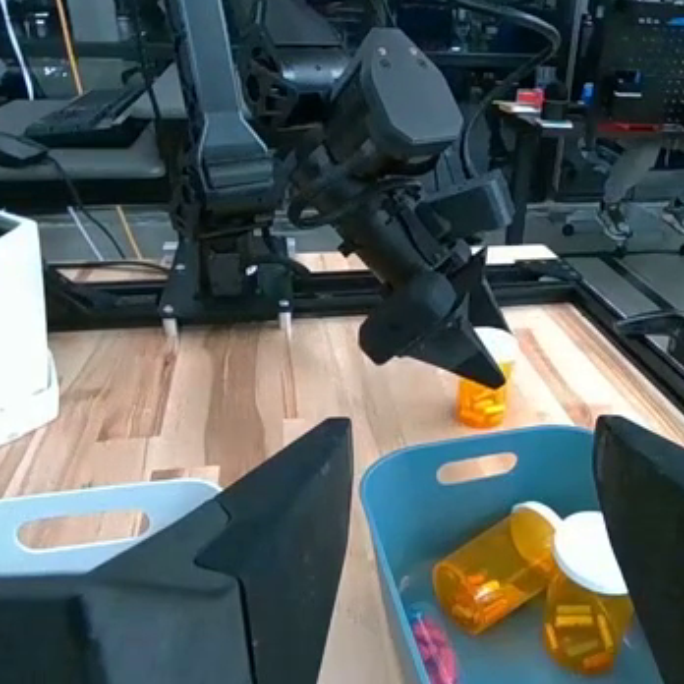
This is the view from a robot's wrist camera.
* **in-plane offset from the gripper's centerline to the white cap at x=586, y=559 (centimetres):** 6.2 right; 14.2 down
* **in-plane offset from the gripper's centerline to the teal bin at x=423, y=512 (centimetres):** 1.2 left; 15.6 down
* **the white cap at x=586, y=559 forward offset from the jaw tips along the tool axis (centimetres):** 14.0
* **fingers to the teal bin at x=423, y=512 forward along the gripper's pointing direction (centimetres):** 19.4
